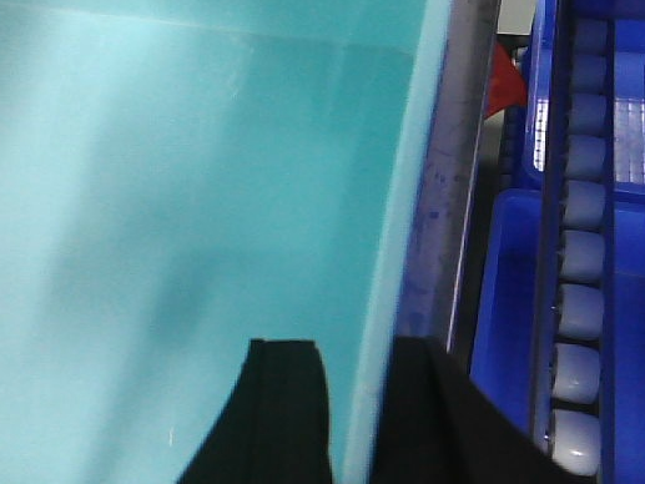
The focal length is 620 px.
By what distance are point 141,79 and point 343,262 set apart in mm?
97

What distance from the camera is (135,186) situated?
0.215 m

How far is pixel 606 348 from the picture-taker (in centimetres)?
33.2

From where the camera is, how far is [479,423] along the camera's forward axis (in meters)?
0.085

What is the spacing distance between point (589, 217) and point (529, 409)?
0.120 m

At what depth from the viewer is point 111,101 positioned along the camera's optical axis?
0.717 ft

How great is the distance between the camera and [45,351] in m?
0.209

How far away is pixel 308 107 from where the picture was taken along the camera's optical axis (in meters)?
0.219

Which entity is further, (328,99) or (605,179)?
(605,179)

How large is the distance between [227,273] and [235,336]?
21 mm

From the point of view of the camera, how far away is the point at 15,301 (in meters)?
0.211

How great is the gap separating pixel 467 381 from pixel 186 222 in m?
0.141

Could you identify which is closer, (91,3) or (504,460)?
(504,460)

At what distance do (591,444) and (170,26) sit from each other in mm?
275

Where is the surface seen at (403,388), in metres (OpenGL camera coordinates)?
(0.013, -0.023, -0.097)

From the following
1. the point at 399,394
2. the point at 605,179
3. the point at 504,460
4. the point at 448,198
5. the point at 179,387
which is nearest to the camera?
the point at 504,460

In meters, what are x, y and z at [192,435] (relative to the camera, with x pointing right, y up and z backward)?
(-0.042, -0.063, -0.207)

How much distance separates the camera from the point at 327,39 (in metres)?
0.226

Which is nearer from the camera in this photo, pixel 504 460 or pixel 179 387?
pixel 504 460

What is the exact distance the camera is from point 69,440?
0.672 feet

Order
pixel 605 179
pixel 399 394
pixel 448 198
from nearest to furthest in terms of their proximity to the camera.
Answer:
pixel 399 394 < pixel 448 198 < pixel 605 179

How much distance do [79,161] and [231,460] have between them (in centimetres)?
16.4

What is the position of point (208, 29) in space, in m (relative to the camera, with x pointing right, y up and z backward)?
(-0.042, 0.078, -0.224)
